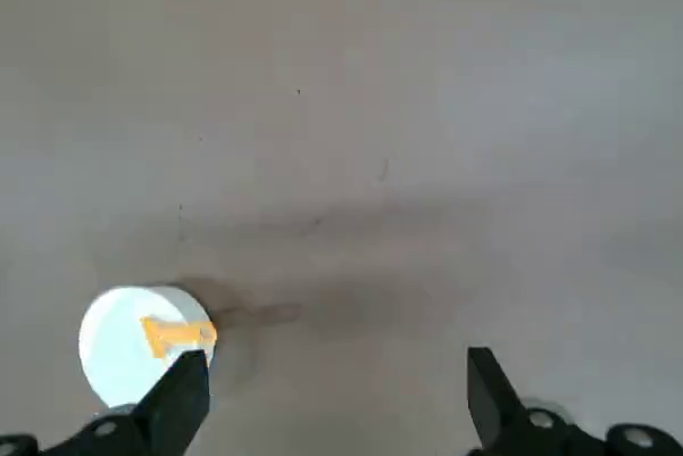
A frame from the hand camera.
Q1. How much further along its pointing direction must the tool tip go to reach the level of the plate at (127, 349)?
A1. Roughly 24.8 centimeters.

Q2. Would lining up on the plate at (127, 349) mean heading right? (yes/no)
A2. No

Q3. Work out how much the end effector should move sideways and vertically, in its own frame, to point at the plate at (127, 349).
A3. Left 21.9 centimeters and down 12.1 centimeters.

